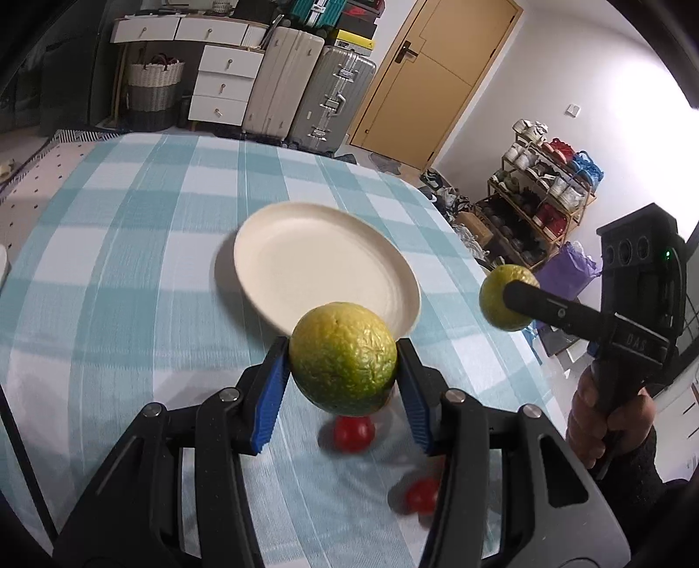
Q: is the cream plate at (280,258) closer than 0.1 meters to the camera
A: Nope.
Q: How much distance separates the camera from the point at (301,225) (meters)?
A: I'd estimate 0.36 meters.
Q: Next, the distance between the point at (377,108) and the cream plate at (280,258). [meters]
A: About 2.46 meters apart.
